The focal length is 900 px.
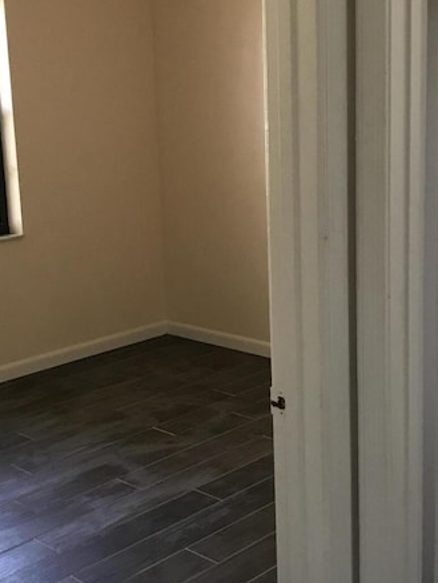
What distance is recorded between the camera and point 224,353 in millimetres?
5233

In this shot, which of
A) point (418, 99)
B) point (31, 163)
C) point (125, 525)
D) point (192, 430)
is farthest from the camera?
point (31, 163)

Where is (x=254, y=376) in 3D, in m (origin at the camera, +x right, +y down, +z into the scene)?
(0.19, 0.45, 4.80)

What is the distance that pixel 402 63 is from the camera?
1.63 metres

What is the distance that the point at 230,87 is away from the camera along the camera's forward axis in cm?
498

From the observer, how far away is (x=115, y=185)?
5282mm

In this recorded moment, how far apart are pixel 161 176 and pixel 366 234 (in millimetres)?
3905

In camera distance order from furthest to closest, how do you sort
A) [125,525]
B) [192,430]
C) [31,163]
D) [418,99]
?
1. [31,163]
2. [192,430]
3. [125,525]
4. [418,99]

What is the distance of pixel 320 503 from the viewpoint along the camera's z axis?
70.8 inches

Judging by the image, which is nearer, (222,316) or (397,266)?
(397,266)

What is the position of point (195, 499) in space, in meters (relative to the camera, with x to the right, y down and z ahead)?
(-0.09, 0.77, 3.36)

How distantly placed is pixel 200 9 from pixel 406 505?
150 inches

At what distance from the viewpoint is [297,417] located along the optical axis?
5.86 ft

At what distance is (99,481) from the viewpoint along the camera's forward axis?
3.57 m

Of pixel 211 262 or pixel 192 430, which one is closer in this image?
pixel 192 430

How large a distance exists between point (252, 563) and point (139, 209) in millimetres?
2944

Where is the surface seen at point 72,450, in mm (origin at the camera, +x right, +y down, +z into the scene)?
(-630, 683, 3884)

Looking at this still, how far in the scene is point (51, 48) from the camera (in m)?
4.81

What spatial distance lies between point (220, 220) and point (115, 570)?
8.80 feet

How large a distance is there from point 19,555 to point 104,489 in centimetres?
53

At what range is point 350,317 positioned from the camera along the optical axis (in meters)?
1.77

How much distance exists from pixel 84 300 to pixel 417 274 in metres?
3.65

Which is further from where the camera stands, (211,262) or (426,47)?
(211,262)
